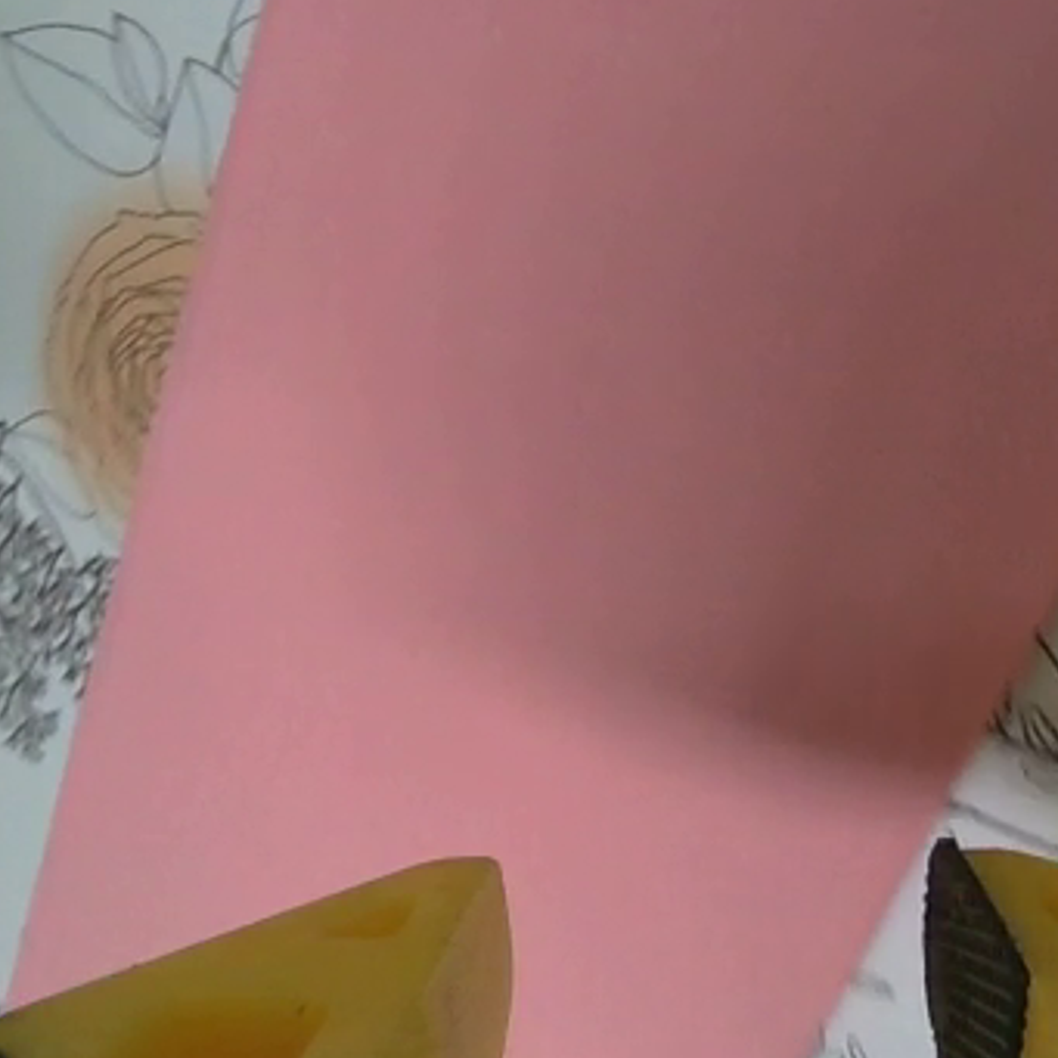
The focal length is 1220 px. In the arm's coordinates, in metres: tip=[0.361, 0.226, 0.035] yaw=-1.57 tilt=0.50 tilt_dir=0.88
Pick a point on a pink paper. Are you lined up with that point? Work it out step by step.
Pink paper: at (774, 119)
Going straight down, the gripper lands at: (815, 793)
Error right in the picture: about -0.003 m
Error up in the picture: about 0.062 m
Picture right, in the arm's axes = (cos(yaw), sin(yaw)) = (cos(-1.57), sin(-1.57)) = (0.001, -1.000)
Picture up, in the arm's axes = (-sin(yaw), cos(yaw)) = (1.000, 0.001)
Move = error right * picture right + error up * picture up = -0.003 * (0.001, -1.000) + 0.062 * (1.000, 0.001) = (0.062, 0.003) m
Target = tip + move = (0.361, 0.226) + (0.062, 0.003) = (0.423, 0.229) m
Distance to move = sqrt(0.062^2 + 0.003^2) = 0.062 m
Lined up (within 0.02 m)? 0.062 >= 0.02, so no
